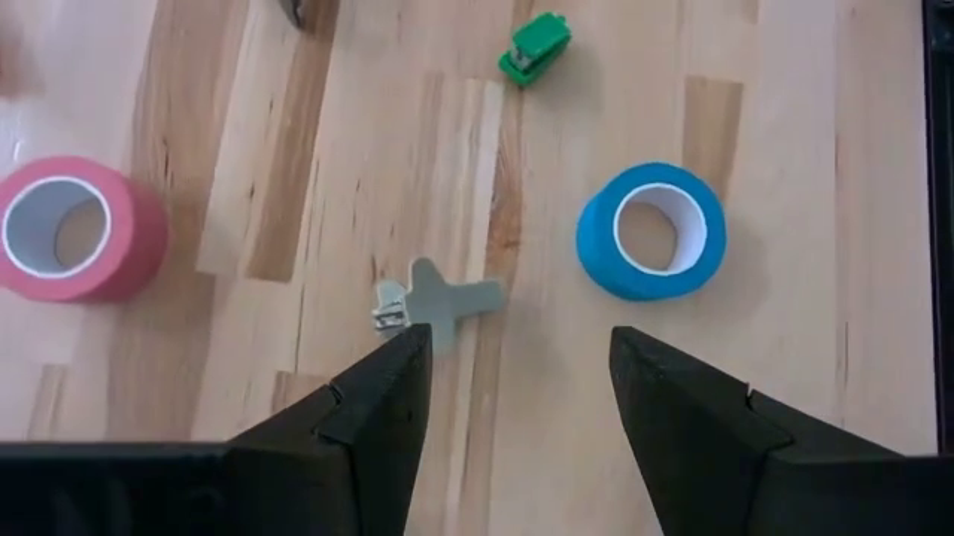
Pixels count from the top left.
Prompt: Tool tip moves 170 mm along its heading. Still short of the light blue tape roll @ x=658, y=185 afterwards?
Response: Nope

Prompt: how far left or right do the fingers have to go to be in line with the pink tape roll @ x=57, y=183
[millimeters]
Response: Left by 189 mm

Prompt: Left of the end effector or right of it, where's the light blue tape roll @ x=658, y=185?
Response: Right

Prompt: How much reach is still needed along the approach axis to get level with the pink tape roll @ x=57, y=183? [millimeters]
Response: 105 mm

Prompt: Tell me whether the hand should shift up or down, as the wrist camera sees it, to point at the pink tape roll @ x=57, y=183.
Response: Up

